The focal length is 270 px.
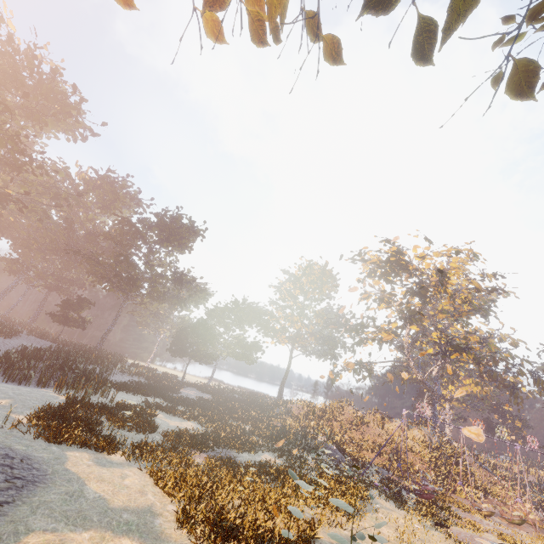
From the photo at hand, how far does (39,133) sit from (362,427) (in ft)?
212

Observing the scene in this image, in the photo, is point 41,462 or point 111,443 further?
point 111,443

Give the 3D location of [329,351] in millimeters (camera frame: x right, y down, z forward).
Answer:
(12966, 17960, 61469)

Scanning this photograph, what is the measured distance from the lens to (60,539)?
6.06 m

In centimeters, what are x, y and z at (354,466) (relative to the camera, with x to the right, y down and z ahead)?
(188, 440, 616)

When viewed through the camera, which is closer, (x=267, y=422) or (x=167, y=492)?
(x=167, y=492)

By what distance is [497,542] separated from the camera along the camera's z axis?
684 inches

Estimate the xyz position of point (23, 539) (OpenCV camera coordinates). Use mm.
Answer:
(-5274, 5670, 5770)

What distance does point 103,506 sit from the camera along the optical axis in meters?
7.60

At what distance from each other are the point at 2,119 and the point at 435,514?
51.4 m

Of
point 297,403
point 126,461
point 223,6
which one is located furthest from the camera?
point 297,403

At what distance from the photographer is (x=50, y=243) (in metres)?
49.6

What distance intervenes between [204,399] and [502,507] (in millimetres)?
29439

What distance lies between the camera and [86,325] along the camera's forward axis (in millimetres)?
45594

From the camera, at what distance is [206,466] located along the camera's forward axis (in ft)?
39.7

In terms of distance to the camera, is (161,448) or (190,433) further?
(190,433)

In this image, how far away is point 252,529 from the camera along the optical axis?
331 inches

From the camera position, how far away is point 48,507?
6.90 m

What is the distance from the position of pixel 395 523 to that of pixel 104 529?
13.0m

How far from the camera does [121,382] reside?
25.1m

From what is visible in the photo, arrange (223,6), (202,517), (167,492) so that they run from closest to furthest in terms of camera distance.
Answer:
(223,6) < (202,517) < (167,492)

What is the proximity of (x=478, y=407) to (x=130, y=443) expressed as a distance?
82995mm

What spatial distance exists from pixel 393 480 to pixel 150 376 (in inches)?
1120
